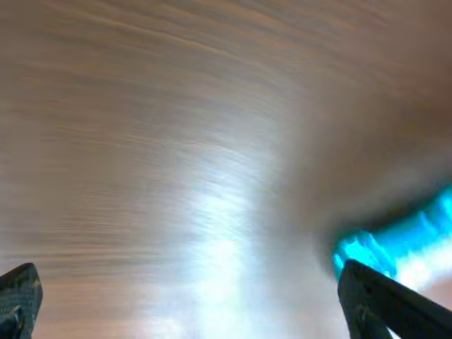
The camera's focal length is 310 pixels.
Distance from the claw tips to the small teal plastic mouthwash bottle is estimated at 26.1 centimetres.
